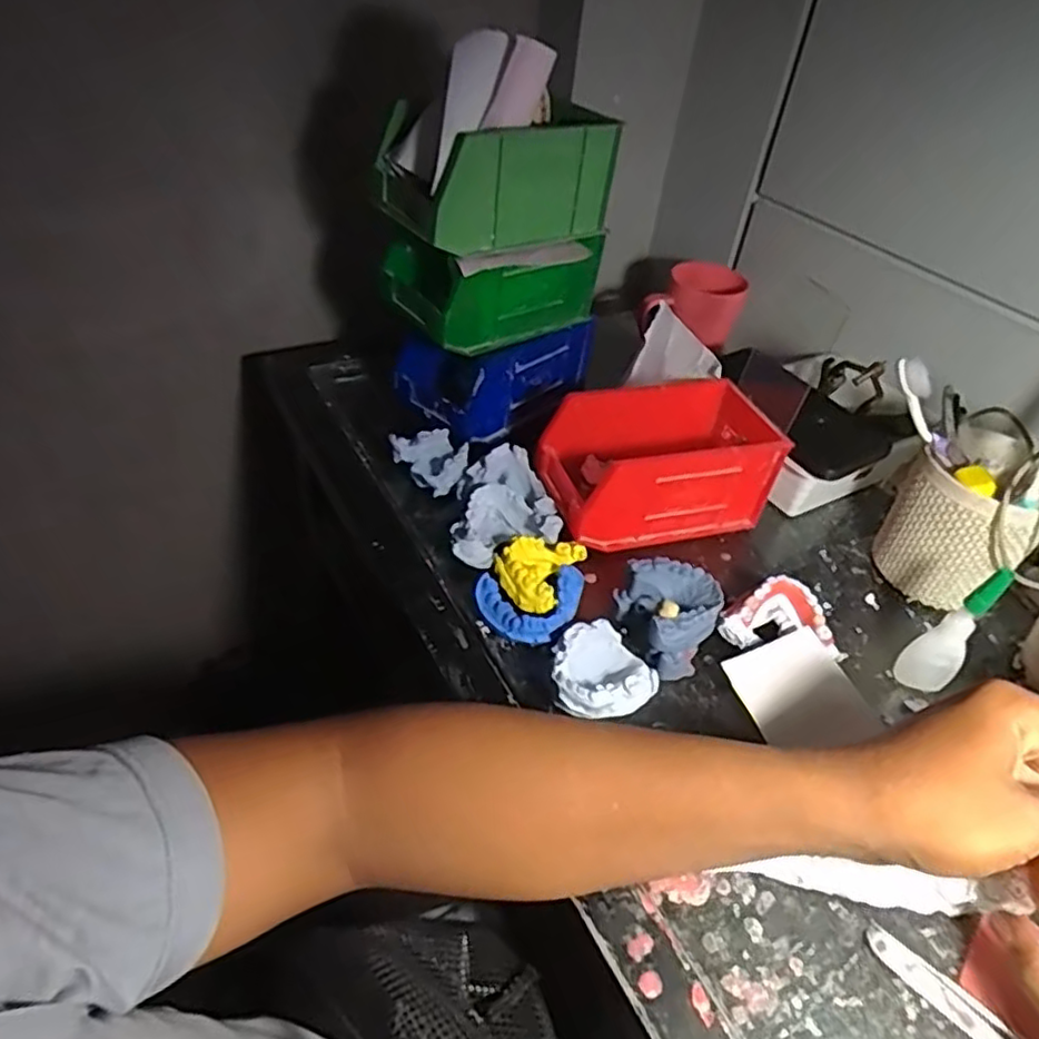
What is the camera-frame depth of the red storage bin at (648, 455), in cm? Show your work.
Opposite edges: (537, 472), (793, 444)
Actual span across the view ≈ 21.0 cm
Span in pixels = √((793 − 537)² + (472 − 444)²) = 258 px
Focal length ≈ 710 px
Depth = focal length × actual span / span in pixels = 710 × 21.0 / 258 = 57.8 cm
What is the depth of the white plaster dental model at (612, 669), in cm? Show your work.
Opposite edges: (551, 675), (658, 675)
Actual span across the view ≈ 6.9 cm
Span in pixels = 658 − 551 = 107 px
Depth = focal length × actual span / span in pixels = 710 × 6.9 / 107 = 45.8 cm
